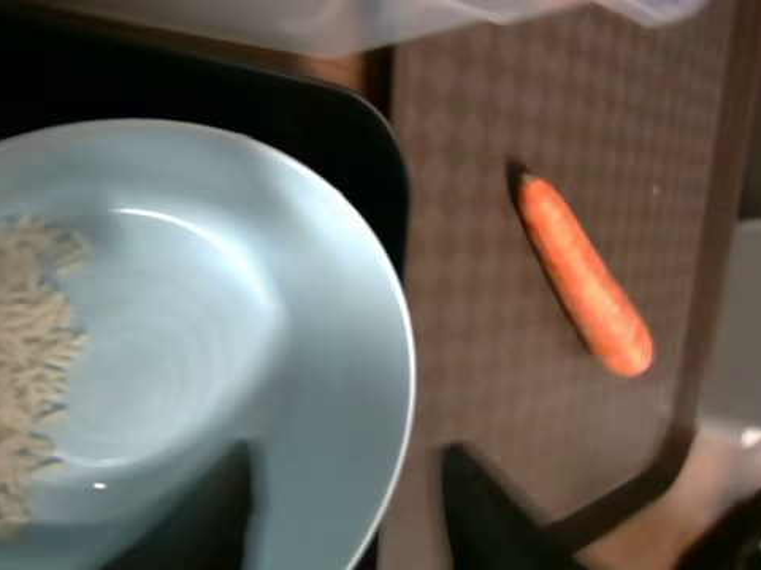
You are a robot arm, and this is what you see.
The carrot near column 608, row 319 lies roughly 19 centimeters from the fingertips.
